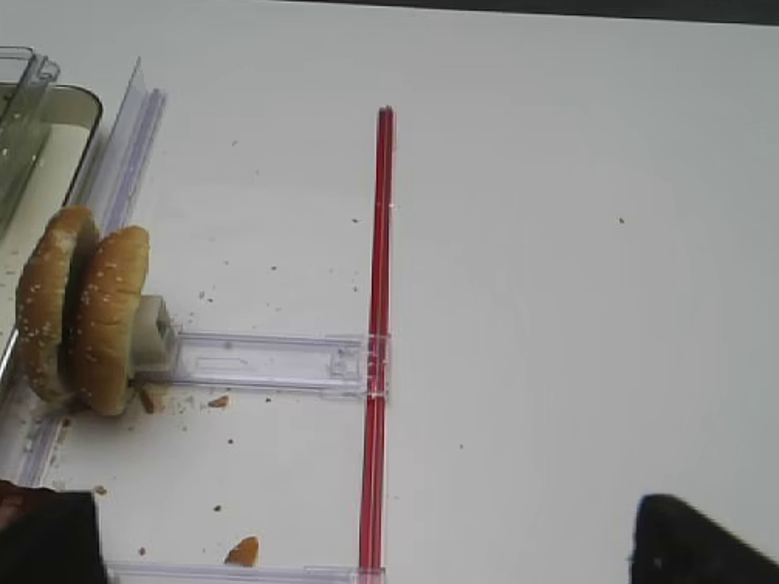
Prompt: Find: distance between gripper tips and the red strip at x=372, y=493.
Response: approx. 252 mm

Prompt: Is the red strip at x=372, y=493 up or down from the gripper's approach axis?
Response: down

